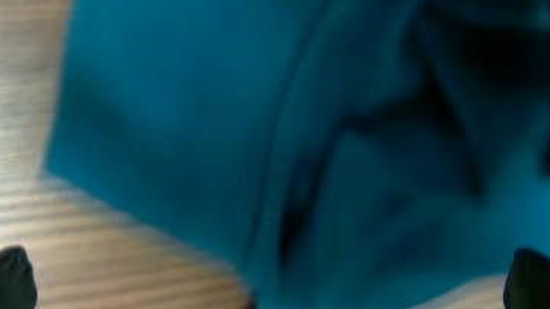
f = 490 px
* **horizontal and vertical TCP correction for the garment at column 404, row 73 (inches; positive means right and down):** +1.8, -0.2
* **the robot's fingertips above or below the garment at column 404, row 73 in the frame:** below
